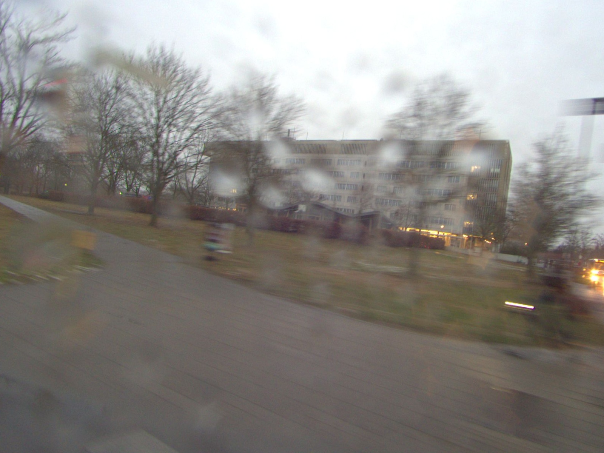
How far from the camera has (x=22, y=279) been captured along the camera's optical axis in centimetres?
676

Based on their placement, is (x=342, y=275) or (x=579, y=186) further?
(x=579, y=186)

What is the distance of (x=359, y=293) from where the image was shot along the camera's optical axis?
9.26 metres

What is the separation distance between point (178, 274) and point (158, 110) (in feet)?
15.1

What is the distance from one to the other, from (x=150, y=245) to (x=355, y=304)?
8.74m

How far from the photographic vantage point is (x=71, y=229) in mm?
4462

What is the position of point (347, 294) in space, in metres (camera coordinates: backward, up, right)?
(-8.99, -1.60, 1.11)

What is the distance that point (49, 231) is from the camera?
1467 cm

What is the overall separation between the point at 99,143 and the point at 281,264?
947cm

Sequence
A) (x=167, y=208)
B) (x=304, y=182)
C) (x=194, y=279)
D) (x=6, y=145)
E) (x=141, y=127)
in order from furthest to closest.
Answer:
(x=167, y=208)
(x=304, y=182)
(x=6, y=145)
(x=194, y=279)
(x=141, y=127)

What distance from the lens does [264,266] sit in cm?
1185

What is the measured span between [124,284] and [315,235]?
3581 cm

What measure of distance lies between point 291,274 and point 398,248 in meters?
37.5

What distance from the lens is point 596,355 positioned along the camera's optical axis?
642cm

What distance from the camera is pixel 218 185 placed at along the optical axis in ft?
35.8

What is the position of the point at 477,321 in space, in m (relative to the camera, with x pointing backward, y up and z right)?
(-8.08, -2.04, 3.94)

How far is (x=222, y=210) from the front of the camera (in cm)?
1106

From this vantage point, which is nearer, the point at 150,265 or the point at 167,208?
the point at 150,265

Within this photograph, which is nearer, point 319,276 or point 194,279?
point 194,279

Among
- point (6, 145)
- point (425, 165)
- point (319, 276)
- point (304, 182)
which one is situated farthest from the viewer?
point (304, 182)

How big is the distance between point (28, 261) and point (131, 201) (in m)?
56.5

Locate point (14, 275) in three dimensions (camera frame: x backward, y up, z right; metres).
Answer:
(-6.76, -0.83, -5.00)

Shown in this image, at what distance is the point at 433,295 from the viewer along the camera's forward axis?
11.1m
